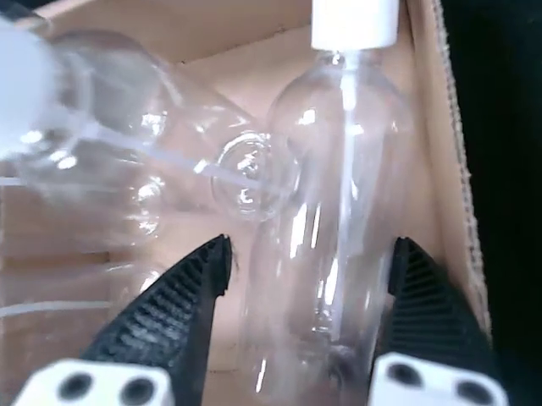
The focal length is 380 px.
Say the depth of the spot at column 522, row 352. ~12.2 cm
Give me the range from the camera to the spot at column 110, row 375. ~7.7 cm
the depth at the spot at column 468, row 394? ~7.2 cm
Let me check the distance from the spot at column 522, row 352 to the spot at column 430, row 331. ~6.0 cm
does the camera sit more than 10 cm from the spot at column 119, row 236 yes
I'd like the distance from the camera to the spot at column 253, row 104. ~16.3 cm
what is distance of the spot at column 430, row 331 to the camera ~8.7 cm
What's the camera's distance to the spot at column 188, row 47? ~16.7 cm
